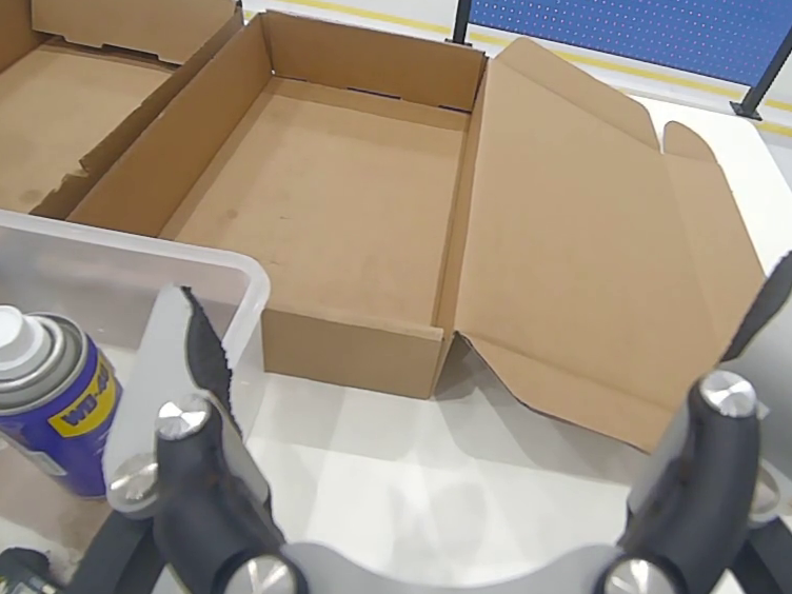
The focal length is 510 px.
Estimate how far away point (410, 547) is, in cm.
24.5
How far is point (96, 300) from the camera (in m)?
0.251
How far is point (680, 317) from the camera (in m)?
0.354
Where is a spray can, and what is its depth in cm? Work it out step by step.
Position in the image: (46, 398)
Edge pixels: (9, 443), (94, 341)
Size in the image = √((94 - 9)² + (443 - 341)²) = 133 px
Physical size ≈ 4.8 cm
Distance = focal length · physical size / size in the image = 510 · 4.8 / 133 = 18.4 cm
